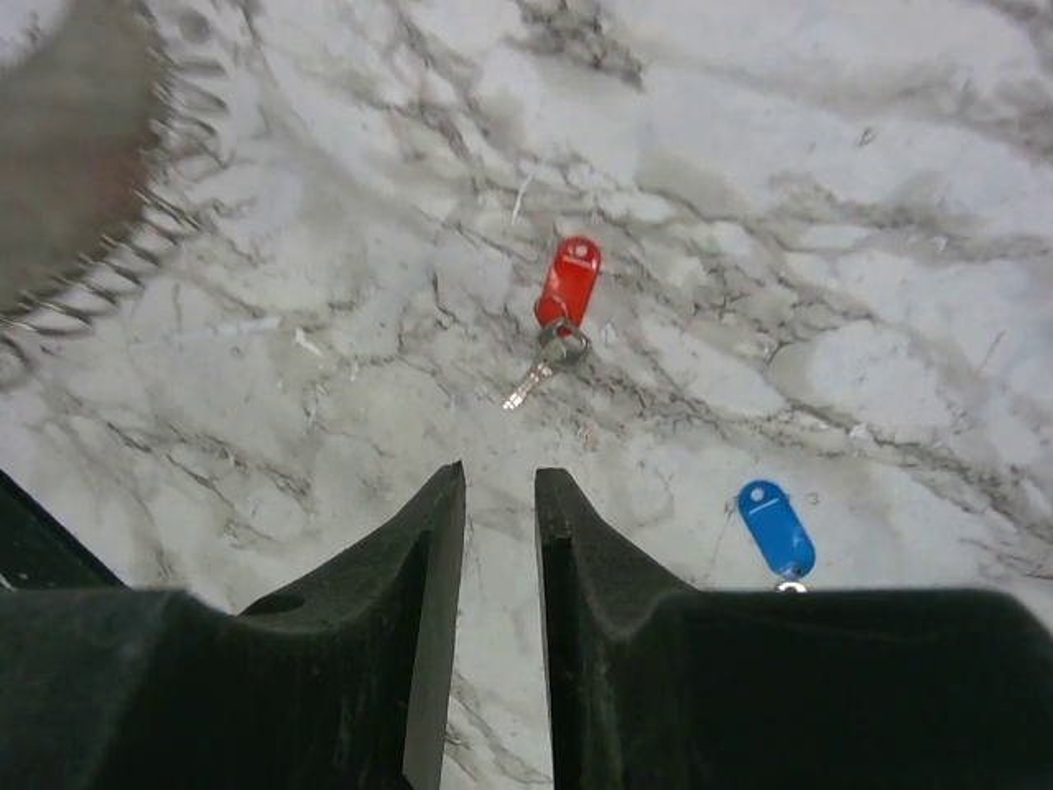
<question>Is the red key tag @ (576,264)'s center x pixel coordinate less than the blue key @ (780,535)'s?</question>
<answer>yes</answer>
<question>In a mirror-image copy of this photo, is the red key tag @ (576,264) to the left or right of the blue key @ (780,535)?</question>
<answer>right</answer>
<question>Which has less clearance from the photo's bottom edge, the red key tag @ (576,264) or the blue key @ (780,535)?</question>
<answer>the blue key</answer>
